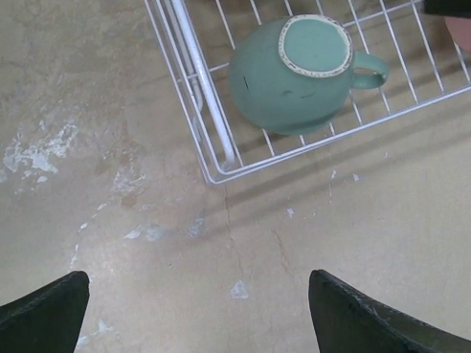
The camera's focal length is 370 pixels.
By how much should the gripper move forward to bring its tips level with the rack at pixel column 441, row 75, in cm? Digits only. 26.2
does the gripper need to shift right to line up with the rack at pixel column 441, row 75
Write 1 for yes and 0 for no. 1
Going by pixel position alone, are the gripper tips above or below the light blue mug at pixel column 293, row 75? below
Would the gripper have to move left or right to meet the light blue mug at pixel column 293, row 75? right
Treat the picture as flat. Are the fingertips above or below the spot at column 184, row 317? above
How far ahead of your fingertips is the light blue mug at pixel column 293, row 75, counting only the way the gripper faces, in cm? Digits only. 14.2
